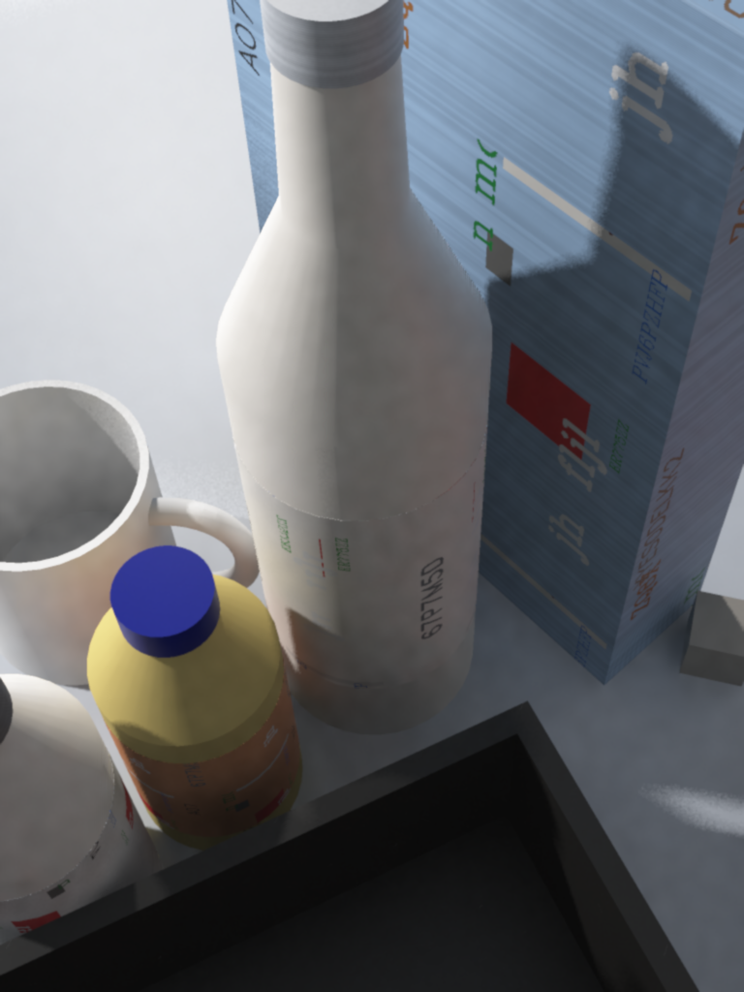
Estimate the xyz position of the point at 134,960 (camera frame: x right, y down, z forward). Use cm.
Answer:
(-7.5, 14.7, 43.9)

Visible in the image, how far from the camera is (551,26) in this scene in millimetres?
322

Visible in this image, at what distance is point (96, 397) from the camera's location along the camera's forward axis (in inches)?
19.58

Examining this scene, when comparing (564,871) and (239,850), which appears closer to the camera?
(239,850)

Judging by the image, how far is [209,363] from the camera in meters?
0.61

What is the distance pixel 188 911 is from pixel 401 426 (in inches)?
6.81

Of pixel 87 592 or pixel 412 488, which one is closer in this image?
pixel 412 488

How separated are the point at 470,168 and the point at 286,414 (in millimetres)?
88

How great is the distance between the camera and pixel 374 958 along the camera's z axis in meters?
0.47

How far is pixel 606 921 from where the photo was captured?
42.1cm

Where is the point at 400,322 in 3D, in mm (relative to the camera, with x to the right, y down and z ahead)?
(7, -43, 344)

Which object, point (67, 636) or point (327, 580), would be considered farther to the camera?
point (67, 636)

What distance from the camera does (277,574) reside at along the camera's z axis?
44.0cm

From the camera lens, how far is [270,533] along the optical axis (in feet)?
1.37

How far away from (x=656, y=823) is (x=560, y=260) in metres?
0.22

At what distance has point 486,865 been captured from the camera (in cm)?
48.4

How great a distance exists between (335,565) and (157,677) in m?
0.06
